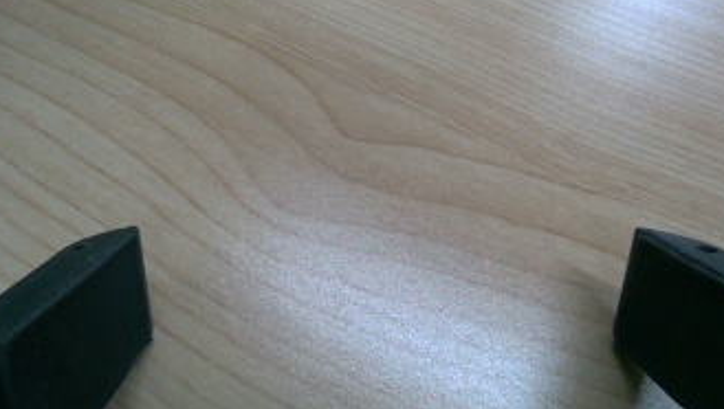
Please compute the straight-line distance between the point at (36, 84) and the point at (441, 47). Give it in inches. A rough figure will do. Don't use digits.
Four inches
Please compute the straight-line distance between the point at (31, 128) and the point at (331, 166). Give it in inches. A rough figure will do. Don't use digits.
Three inches
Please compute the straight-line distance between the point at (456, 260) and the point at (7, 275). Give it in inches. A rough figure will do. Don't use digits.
Four inches
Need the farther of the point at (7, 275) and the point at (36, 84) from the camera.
The point at (36, 84)
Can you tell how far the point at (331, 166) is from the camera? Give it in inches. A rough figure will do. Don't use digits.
Four inches
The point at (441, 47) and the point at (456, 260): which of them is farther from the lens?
The point at (441, 47)
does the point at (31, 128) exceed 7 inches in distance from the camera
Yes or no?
No
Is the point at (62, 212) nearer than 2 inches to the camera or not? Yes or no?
No
